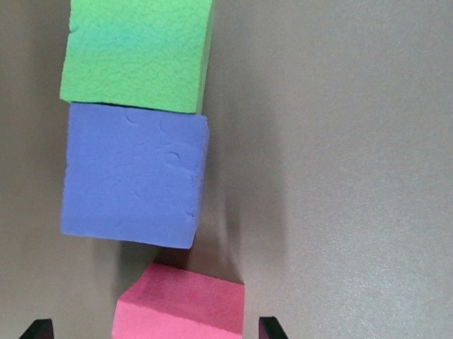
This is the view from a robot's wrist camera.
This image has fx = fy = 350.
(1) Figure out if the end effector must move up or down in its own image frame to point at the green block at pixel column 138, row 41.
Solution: Should be up.
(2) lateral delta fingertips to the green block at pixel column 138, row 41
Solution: 0.6 cm to the left, more or less.
